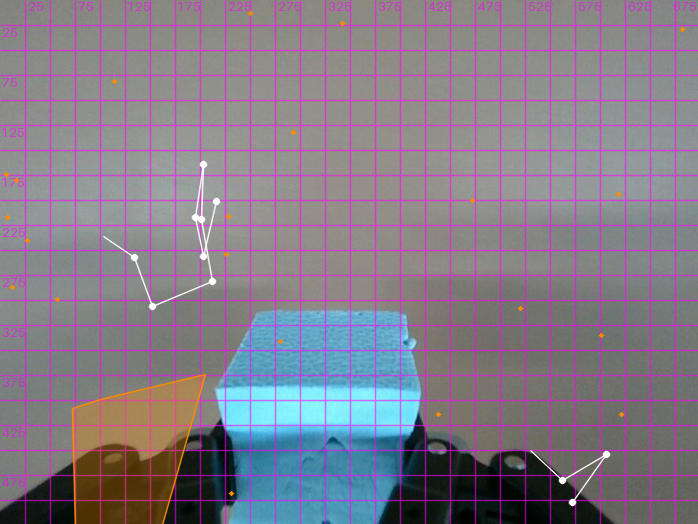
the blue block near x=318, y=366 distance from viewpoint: 131 mm
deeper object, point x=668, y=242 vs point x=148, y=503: Point x=668, y=242
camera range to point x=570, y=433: 362 mm
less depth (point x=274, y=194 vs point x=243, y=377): Point x=243, y=377
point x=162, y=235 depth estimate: 349 mm
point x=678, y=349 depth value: 351 mm
